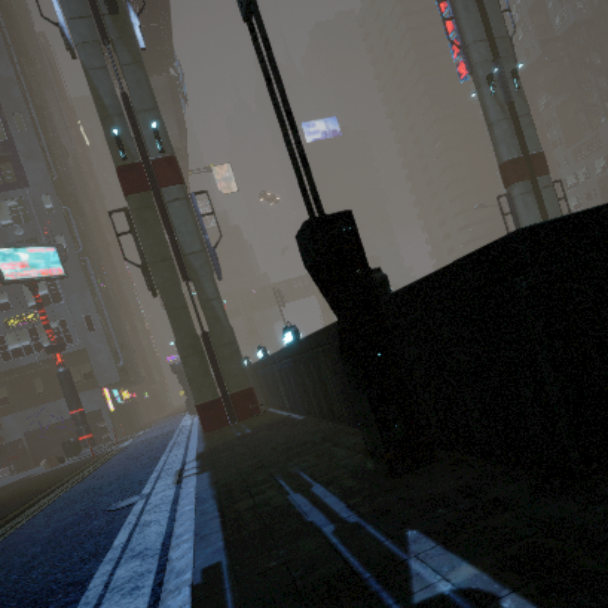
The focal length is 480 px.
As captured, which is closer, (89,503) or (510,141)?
(89,503)

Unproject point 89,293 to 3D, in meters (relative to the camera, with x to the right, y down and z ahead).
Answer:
(-15.47, -0.40, 35.73)

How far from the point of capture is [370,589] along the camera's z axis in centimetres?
286

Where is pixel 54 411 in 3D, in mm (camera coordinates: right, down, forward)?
(-17610, 7832, 33694)

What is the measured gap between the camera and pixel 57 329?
3495 centimetres

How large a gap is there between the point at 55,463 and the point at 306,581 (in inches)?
1081

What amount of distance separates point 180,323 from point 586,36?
69919 millimetres

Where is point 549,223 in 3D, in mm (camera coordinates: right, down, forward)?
(1900, -588, 3716)

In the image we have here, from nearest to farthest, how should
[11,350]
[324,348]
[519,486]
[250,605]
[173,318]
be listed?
1. [250,605]
2. [519,486]
3. [324,348]
4. [173,318]
5. [11,350]

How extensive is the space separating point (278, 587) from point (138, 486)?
25.6 ft

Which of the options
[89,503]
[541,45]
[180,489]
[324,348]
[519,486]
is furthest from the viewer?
[541,45]

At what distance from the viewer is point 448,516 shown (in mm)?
3571

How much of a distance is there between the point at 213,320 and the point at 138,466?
237 inches

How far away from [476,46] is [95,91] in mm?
16046

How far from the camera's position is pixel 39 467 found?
30556 millimetres

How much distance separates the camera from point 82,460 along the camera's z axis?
79.0ft

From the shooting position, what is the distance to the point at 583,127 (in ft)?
224

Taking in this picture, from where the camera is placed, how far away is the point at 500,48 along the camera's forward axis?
2289 cm

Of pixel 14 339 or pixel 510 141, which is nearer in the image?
pixel 510 141

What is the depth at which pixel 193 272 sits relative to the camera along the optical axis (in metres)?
18.1

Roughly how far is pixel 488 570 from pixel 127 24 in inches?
849

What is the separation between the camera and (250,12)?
607cm

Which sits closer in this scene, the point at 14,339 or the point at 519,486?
the point at 519,486
